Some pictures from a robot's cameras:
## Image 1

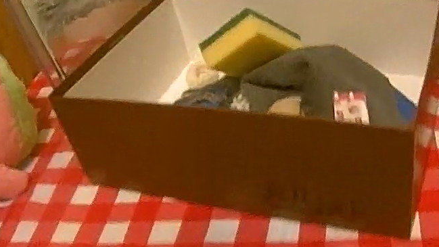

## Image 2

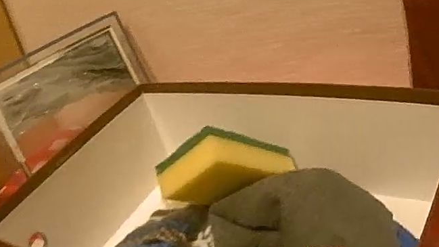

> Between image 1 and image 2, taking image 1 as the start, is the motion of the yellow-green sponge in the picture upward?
no
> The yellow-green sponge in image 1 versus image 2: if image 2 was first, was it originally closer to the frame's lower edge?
yes
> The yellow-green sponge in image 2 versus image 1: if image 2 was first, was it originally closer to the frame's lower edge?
yes
